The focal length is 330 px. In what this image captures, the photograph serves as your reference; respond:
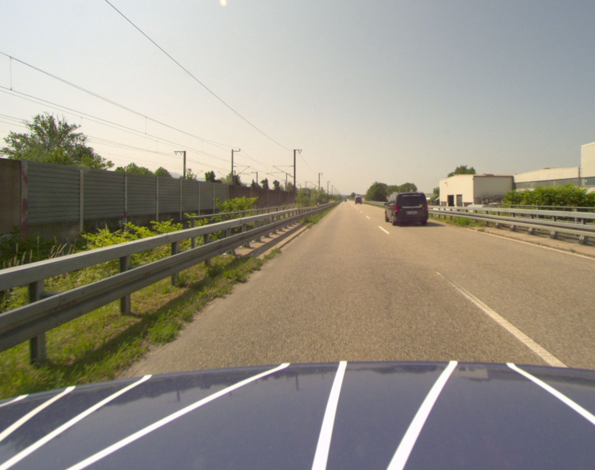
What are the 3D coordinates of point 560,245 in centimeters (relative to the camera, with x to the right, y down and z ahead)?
(898, 40, 1001)

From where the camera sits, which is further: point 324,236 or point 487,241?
point 324,236

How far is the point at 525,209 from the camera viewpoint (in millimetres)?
15315

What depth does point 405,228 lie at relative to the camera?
49.1ft

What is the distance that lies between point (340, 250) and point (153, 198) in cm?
1183

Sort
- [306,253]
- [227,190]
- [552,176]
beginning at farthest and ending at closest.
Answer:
[552,176] → [227,190] → [306,253]

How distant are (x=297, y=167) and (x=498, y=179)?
4338cm

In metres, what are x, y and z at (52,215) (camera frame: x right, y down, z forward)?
(-8.19, -0.76, 12.47)

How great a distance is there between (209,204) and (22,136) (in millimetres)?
71063

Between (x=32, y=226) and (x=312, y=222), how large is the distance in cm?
1343

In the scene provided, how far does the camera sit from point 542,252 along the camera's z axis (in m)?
8.97

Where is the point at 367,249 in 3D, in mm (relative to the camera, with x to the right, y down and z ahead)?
(2586, 513, 11544)

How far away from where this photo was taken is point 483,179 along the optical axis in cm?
6464

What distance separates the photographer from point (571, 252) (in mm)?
8663

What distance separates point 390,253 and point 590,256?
18.1 ft

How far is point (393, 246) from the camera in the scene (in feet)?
39.3

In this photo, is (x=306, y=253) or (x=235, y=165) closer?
(x=306, y=253)

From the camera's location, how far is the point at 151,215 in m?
18.2

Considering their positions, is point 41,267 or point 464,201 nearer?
point 41,267

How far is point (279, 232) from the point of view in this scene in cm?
1563

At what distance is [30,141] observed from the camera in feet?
244

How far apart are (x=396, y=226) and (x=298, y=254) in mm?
8209

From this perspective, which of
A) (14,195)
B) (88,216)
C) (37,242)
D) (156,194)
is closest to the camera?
(14,195)
